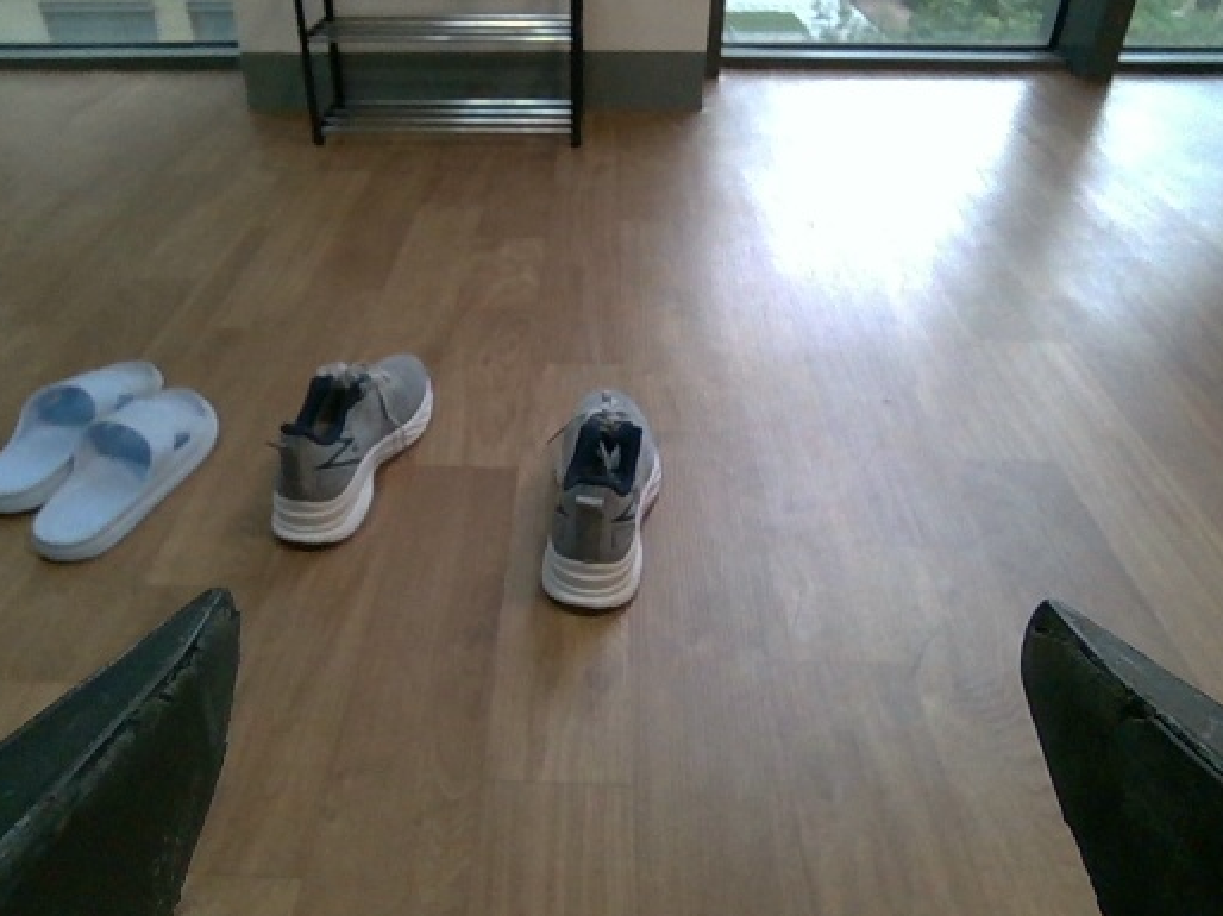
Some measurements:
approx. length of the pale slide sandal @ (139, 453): 224 millimeters.
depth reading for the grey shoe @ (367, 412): 886 millimeters.
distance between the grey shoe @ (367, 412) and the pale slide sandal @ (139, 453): 227 millimeters.
